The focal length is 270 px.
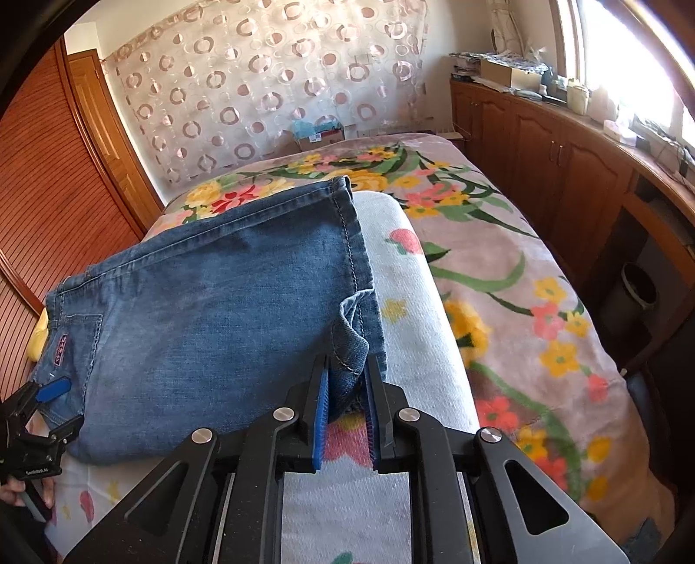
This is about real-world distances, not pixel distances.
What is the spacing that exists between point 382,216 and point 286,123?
5.873 ft

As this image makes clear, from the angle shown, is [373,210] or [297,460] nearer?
[297,460]

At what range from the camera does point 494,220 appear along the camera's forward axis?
601 millimetres

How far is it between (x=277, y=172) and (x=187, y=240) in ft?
3.142

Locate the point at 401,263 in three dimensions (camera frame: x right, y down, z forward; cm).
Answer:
(4.1, -2.5, 19.9)

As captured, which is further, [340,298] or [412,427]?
[340,298]

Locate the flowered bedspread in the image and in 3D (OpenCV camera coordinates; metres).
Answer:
(521,278), at (0.365, -0.038, 0.472)

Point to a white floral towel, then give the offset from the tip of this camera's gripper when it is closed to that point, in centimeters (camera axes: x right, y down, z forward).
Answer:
(408, 330), offset (3.7, -1.6, 3.2)

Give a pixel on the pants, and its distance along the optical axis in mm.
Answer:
(350, 347), 112 mm

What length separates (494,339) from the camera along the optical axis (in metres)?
0.406

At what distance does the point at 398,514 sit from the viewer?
94 mm

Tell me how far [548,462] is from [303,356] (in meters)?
0.404

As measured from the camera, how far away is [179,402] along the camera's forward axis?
138 mm

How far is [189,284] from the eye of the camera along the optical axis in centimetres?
20.8

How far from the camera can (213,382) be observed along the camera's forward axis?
14.6 cm

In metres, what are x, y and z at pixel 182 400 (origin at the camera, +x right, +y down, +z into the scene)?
(-0.106, 0.067, 0.139)

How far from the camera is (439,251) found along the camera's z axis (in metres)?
0.565

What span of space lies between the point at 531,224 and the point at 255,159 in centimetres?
185.2

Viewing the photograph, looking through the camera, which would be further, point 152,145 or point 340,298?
point 152,145

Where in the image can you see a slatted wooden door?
(48,204)

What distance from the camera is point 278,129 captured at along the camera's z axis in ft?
5.161
